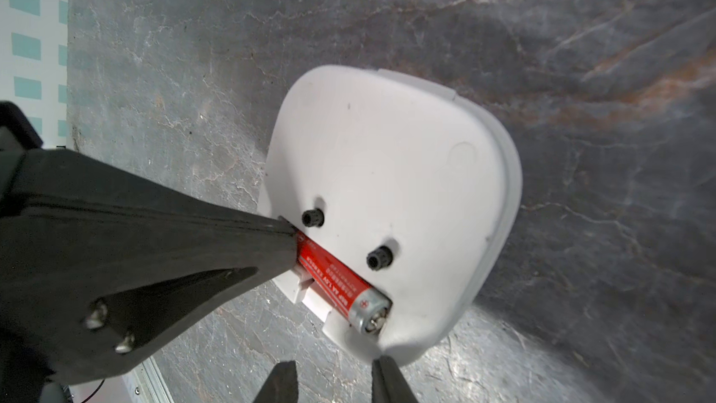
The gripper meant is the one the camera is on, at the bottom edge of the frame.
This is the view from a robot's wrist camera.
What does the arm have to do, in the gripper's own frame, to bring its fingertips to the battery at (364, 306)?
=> 0.9 centimetres right, 2.1 centimetres up and 1.1 centimetres forward
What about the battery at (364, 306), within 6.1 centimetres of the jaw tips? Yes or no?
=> yes
